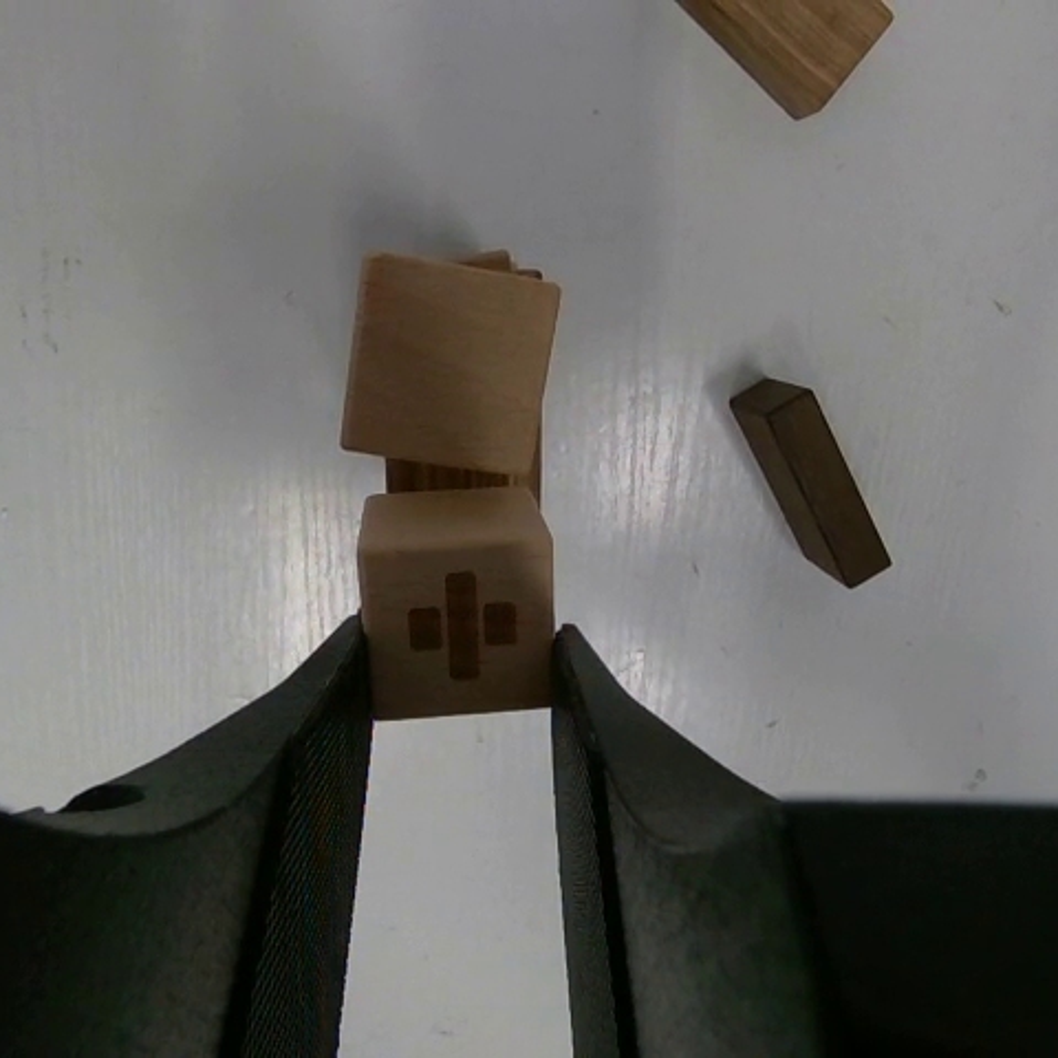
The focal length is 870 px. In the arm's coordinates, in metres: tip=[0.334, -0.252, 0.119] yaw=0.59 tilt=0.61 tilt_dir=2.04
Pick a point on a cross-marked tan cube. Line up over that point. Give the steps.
Cross-marked tan cube: pixel (457, 596)
Going straight down, the gripper lands at: (465, 636)
Gap right in the image: about -0.002 m
Gap up in the image: about 0.013 m
Image right, in the arm's axes = (cos(yaw), sin(yaw)) = (cos(0.59), sin(0.59)) = (0.831, 0.556)
Image up, in the arm's axes = (-sin(yaw), cos(yaw)) = (-0.556, 0.831)
Move = gap right * image right + gap up * image up = -0.002 * (0.831, 0.556) + 0.013 * (-0.556, 0.831) = (-0.009, 0.010) m
Target = tip + move = (0.334, -0.252) + (-0.009, 0.010) = (0.325, -0.242) m
Distance to move = sqrt((-0.009)^2 + 0.010^2) = 0.013 m
Lined up before the move (within 0.02 m)? 0.013 < 0.02, so yes
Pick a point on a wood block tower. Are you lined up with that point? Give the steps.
Wood block tower: pixel (450, 364)
Going straight down, the gripper lands at: (465, 636)
Gap right in the image: about -0.002 m
Gap up in the image: about 0.047 m
Image right, in the arm's axes = (cos(yaw), sin(yaw)) = (cos(0.59), sin(0.59)) = (0.831, 0.556)
Image up, in the arm's axes = (-sin(yaw), cos(yaw)) = (-0.556, 0.831)
Move = gap right * image right + gap up * image up = -0.002 * (0.831, 0.556) + 0.047 * (-0.556, 0.831) = (-0.028, 0.038) m
Target = tip + move = (0.334, -0.252) + (-0.028, 0.038) = (0.306, -0.214) m
Distance to move = sqrt((-0.028)^2 + 0.038^2) = 0.047 m
Lined up (within 0.02 m)? 0.047 >= 0.02, so no
